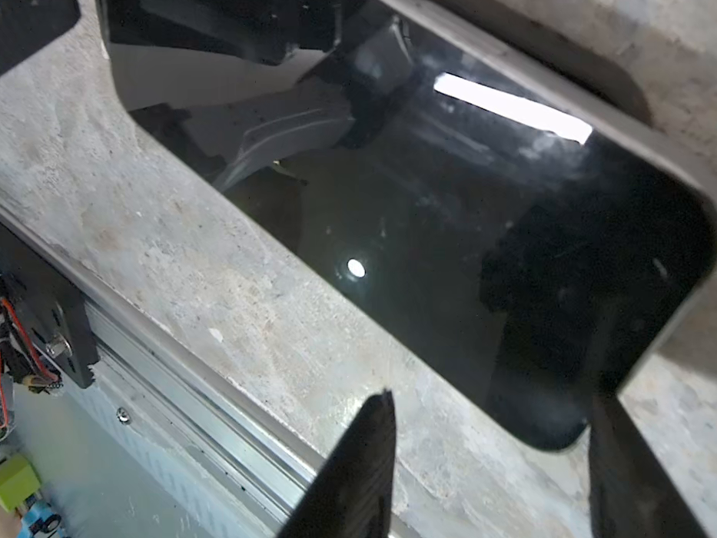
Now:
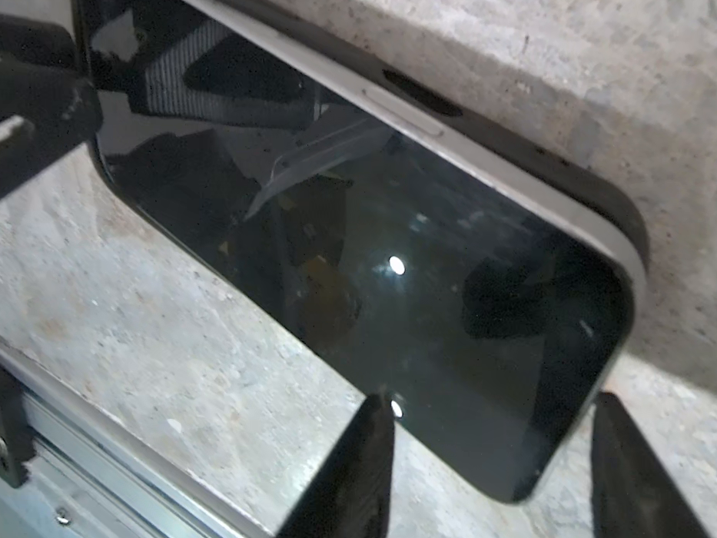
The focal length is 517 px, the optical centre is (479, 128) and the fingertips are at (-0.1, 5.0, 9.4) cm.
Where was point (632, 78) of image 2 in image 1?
out of view
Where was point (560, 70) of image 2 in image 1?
out of view
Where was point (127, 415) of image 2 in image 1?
[174, 324]
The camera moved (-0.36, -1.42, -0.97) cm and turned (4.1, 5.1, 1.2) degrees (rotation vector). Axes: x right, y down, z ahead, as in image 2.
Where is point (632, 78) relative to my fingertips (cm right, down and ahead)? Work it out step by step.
Same point in image 1: out of view, so can't triangulate
Estimated depth ≈ 9.1 cm
Right of the camera = (x − centre x) × depth ÷ focal length = (632 − 479) × 9.1 ÷ 517 = 2.7 cm
Down from the camera = (y − centre y) × depth ÷ focal length = (78 − 128) × 9.1 ÷ 517 = -0.9 cm
From the fingertips = (right, down, depth) − fingertips = (2.7, -0.9, 9.1) − (-0.1, 5.0, 9.4) = (2.8, -5.9, -0.3) cm
Between the fingers? no
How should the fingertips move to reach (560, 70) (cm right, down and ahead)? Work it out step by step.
Same point in image 1: out of view, so can't triangulate
Estimated depth ≈ 9.6 cm
Right of the camera = (x − centre x) × depth ÷ focal length = (560 − 479) × 9.6 ÷ 517 = 1.5 cm
Down from the camera = (y − centre y) × depth ÷ focal length = (70 − 128) × 9.6 ÷ 517 = -1.1 cm
From the fingertips = (right, down, depth) − fingertips = (1.5, -1.1, 9.6) − (-0.1, 5.0, 9.4) = (1.6, -6.1, 0.2) cm
Between the fingers? no
